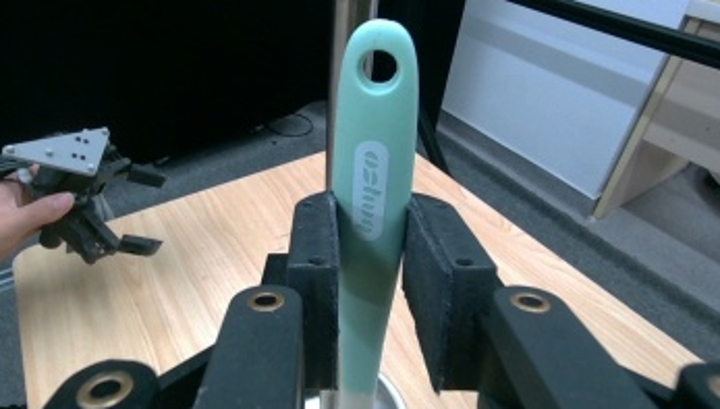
In camera coordinates, the mint-green utensil seen at <370, 192> has a depth of ten centimetres.
Of the spot at <428, 227> and the spot at <660, 177>, the one with the larger depth is the spot at <660, 177>.
The spot at <494, 140> sits one hundred eighty-two centimetres from the camera.
